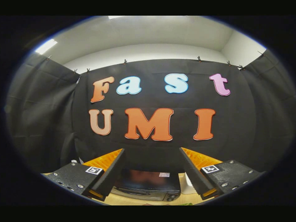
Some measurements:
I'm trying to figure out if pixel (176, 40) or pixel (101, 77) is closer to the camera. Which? pixel (101, 77)
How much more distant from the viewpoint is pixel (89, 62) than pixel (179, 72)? 1094 mm
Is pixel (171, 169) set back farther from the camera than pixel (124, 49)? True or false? false
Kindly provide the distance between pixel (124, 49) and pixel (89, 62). 884 mm
